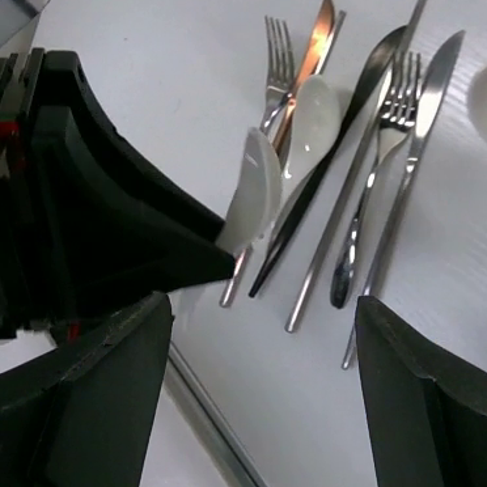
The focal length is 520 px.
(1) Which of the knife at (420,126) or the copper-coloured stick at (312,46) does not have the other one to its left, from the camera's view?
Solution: the copper-coloured stick
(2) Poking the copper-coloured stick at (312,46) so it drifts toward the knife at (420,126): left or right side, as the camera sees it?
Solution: left
